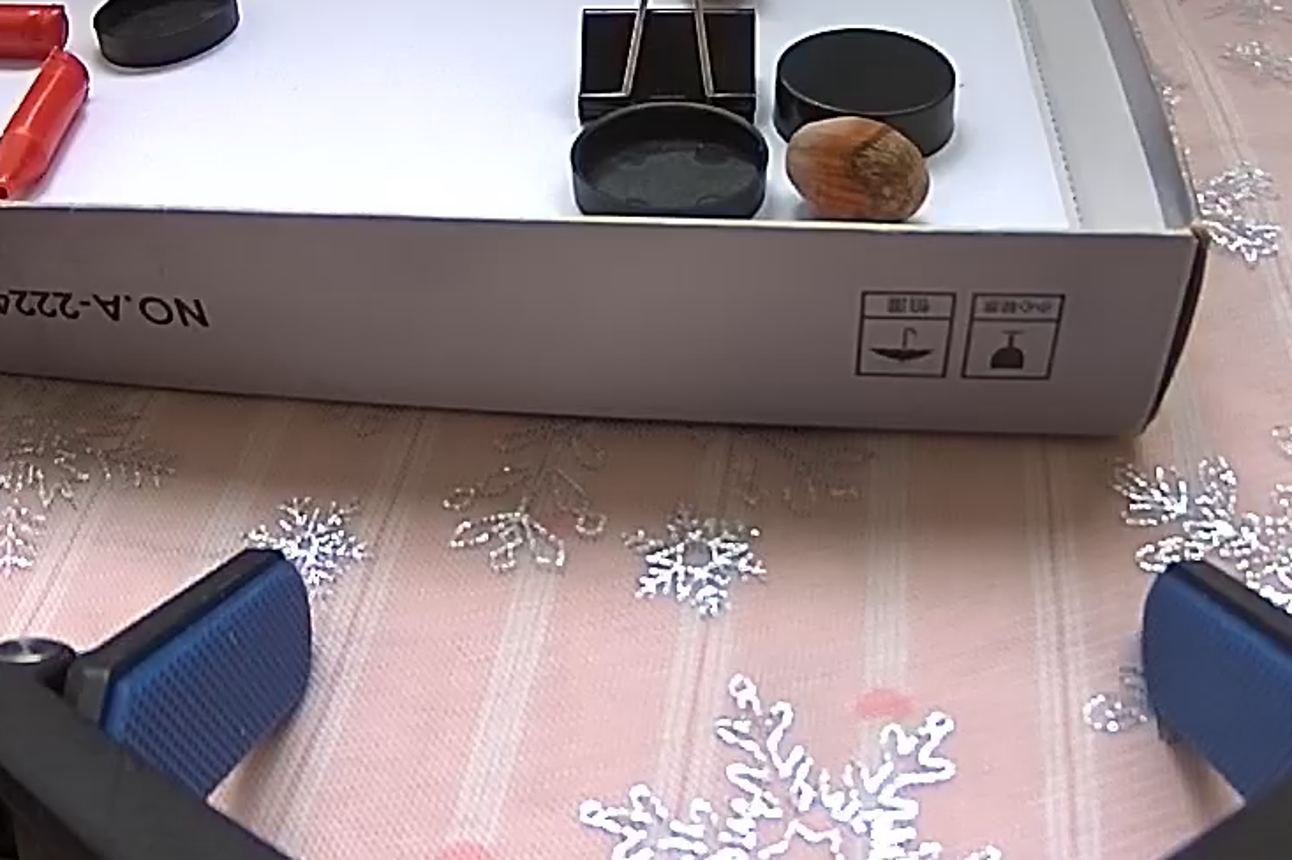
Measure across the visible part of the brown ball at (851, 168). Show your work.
True size: about 2.3 cm
Opposite edges: (786, 165), (928, 172)
Apparent size = sqrt((928 - 786)^2 + (172 - 165)^2) = 142 px
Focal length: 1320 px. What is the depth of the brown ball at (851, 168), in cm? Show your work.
Depth = focal length * true size / apparent size = 1320 * 2.3 / 142 = 21.4 cm
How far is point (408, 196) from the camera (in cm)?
22.6
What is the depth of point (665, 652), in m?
0.153
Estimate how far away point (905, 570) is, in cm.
16.3
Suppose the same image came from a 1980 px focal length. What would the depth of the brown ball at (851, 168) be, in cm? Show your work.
Depth = focal length * true size / apparent size = 1980 * 2.3 / 142 = 32.1 cm
